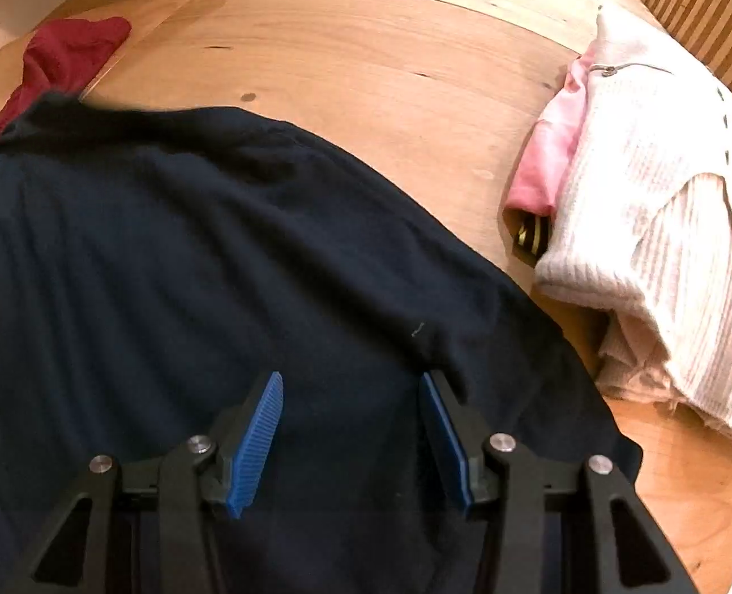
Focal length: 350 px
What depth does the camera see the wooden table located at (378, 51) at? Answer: 6.8in
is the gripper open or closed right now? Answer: it's open, with a gap between the two fingers.
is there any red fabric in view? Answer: yes, at the top left
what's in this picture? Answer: a gripper with blue pads is over a dark navy piece of clothing spread on a wooden surface, with a pile of pink and cream clothes to the right and some red fabric at the top left.
